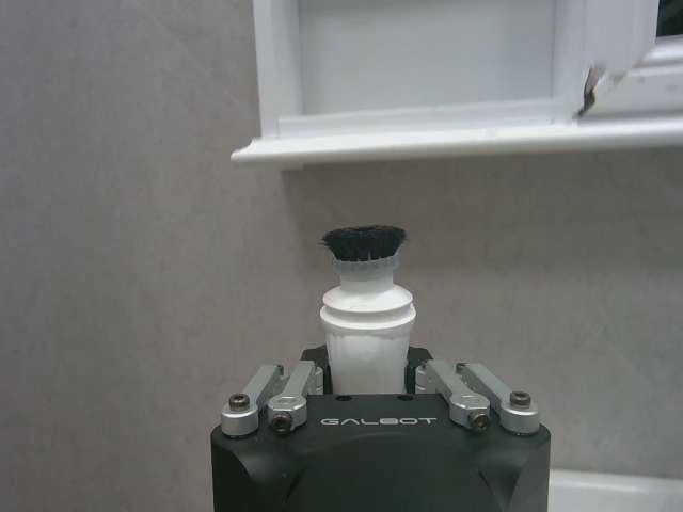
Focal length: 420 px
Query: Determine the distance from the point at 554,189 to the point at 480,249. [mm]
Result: 97
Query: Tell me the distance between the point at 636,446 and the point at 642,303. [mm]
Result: 164
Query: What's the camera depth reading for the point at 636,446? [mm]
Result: 464
